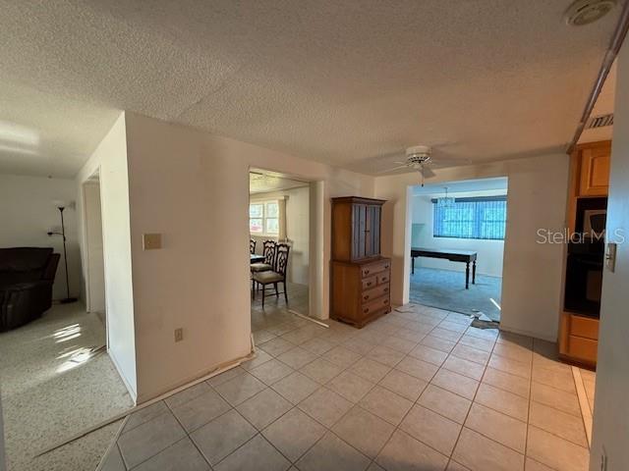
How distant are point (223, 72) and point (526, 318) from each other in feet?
13.5

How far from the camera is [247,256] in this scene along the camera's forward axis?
2.64 meters

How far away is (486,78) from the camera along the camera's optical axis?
54.8 inches

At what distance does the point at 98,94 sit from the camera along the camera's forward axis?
1.60 meters

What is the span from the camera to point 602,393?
111 centimetres

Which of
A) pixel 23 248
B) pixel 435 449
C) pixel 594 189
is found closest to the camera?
pixel 435 449

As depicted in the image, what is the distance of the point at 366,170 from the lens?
3.88 m

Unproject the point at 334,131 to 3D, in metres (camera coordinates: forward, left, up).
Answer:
(2.25, -0.18, 0.93)

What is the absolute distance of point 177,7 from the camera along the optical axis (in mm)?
953

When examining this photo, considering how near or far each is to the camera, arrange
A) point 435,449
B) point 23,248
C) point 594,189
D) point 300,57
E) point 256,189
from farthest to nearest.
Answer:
point 256,189 > point 23,248 > point 594,189 > point 435,449 > point 300,57

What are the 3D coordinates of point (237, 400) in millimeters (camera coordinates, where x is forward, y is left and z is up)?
(2000, 613, -1316)

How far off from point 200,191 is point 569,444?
3.22 m

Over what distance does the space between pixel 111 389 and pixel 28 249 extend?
334 cm

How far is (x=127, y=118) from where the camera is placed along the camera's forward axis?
6.04 feet

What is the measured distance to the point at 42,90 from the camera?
5.06 ft

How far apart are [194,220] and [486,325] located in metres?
3.88

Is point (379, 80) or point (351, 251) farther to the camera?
point (351, 251)

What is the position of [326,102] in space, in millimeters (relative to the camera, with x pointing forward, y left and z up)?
(1697, -83, 898)

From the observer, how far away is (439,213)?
7602mm

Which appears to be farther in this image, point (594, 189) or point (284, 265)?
point (284, 265)

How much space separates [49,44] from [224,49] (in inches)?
30.7

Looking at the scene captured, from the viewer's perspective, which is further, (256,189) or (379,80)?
(256,189)

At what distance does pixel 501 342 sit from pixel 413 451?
2132 millimetres
